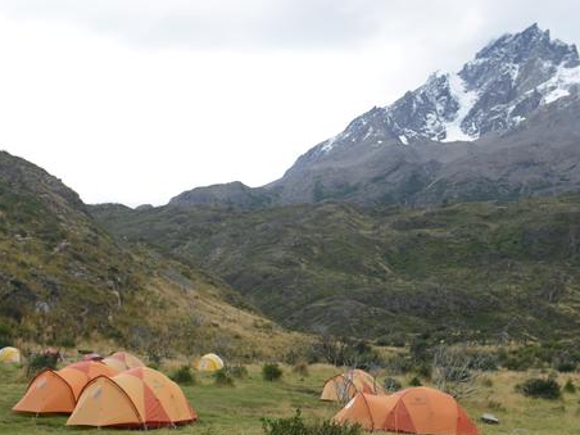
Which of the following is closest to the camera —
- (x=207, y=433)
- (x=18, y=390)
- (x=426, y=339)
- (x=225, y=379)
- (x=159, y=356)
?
(x=207, y=433)

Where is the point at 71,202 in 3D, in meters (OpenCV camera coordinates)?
(-22.61, -1.55, 75.91)

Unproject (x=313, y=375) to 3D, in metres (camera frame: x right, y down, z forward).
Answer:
(1.24, 8.12, 36.88)

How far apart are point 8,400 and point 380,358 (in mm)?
26475

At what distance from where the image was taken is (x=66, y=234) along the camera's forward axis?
200ft

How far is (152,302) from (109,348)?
13.3 m

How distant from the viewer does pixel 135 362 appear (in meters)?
26.2

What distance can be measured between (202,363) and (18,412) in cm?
1706

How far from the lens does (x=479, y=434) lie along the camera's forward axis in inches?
793

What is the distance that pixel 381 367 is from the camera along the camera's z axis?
39329mm

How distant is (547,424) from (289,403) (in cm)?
915

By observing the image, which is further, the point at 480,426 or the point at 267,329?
the point at 267,329

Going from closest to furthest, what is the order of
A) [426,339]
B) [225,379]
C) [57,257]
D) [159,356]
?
1. [225,379]
2. [159,356]
3. [57,257]
4. [426,339]

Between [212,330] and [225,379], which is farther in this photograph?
[212,330]

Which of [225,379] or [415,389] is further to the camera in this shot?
[225,379]

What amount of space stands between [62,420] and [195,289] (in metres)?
53.7

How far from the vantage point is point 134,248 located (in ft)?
263

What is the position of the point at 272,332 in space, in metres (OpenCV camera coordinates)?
(-1.46, 10.08, 62.71)

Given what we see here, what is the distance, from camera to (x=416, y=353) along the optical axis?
49902 millimetres

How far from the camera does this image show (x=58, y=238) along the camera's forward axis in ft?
195

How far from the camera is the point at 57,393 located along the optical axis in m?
20.3

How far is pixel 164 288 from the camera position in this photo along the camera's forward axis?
64603mm

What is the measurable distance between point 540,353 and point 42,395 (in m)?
43.7
